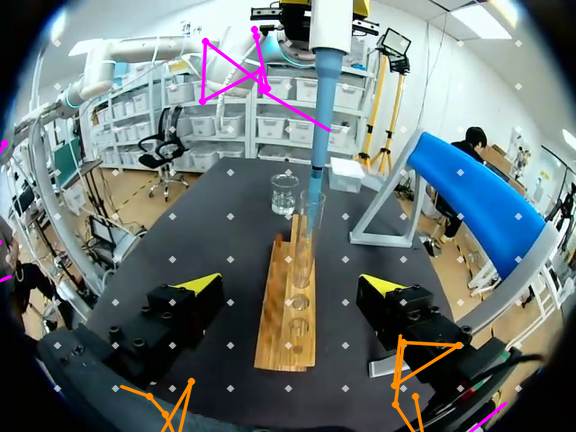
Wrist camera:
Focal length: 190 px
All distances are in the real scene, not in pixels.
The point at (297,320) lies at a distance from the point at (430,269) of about 0.35 meters.
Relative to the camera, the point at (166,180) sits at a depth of 1.83 meters.
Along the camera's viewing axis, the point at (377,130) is 2.03 meters out.
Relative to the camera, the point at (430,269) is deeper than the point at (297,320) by 0.16 meters.
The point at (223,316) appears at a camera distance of 0.24 meters.
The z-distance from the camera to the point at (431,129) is 1.90 meters.
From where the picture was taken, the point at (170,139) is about 1.60 meters away.
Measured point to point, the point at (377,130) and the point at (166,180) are 2.58 meters apart.
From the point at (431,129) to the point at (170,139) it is 3.22 meters.
